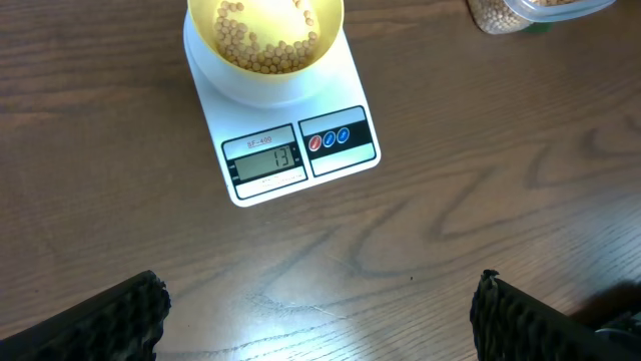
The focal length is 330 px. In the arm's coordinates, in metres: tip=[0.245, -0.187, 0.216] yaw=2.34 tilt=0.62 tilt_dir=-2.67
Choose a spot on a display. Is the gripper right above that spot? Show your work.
Display: pixel (265, 161)
Where the gripper would land: (273, 246)
Error right in the image ≈ -0.010 m
Error up in the image ≈ 0.078 m
Image right, in the arm's axes = (cos(yaw), sin(yaw)) = (cos(2.34), sin(2.34)) = (-0.696, 0.718)
Image up, in the arm's axes = (-sin(yaw), cos(yaw)) = (-0.718, -0.696)
Move = error right · image right + error up · image up = -0.010 · (-0.696, 0.718) + 0.078 · (-0.718, -0.696) = (-0.049, -0.061) m
Goal = tip + move = (0.245, -0.187) + (-0.049, -0.061) = (0.196, -0.248) m
Distance to move = √((-0.049)² + (-0.061)²) = 0.078 m
Lined up (within 0.02 m)? 0.078 ≥ 0.02, so no
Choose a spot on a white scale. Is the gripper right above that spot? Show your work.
White scale: pixel (298, 144)
Where the gripper would land: (273, 246)
Error right in the image ≈ 0.020 m
Error up in the image ≈ 0.096 m
Image right, in the arm's axes = (cos(yaw), sin(yaw)) = (cos(2.34), sin(2.34)) = (-0.696, 0.718)
Image up, in the arm's axes = (-sin(yaw), cos(yaw)) = (-0.718, -0.696)
Move = error right · image right + error up · image up = 0.020 · (-0.696, 0.718) + 0.096 · (-0.718, -0.696) = (-0.083, -0.052) m
Goal = tip + move = (0.245, -0.187) + (-0.083, -0.052) = (0.162, -0.239) m
Distance to move = √((-0.083)² + (-0.052)²) = 0.098 m
Lined up (within 0.02 m)? 0.098 ≥ 0.02, so no
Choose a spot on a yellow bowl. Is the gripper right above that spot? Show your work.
Yellow bowl: pixel (272, 26)
Where the gripper would land: (273, 246)
Error right in the image ≈ -0.009 m
Error up in the image ≈ 0.196 m
Image right, in the arm's axes = (cos(yaw), sin(yaw)) = (cos(2.34), sin(2.34)) = (-0.696, 0.718)
Image up, in the arm's axes = (-sin(yaw), cos(yaw)) = (-0.718, -0.696)
Move = error right · image right + error up · image up = -0.009 · (-0.696, 0.718) + 0.196 · (-0.718, -0.696) = (-0.134, -0.143) m
Goal = tip + move = (0.245, -0.187) + (-0.134, -0.143) = (0.111, -0.330) m
Distance to move = √((-0.134)² + (-0.143)²) = 0.196 m
Lined up (within 0.02 m)? 0.196 ≥ 0.02, so no
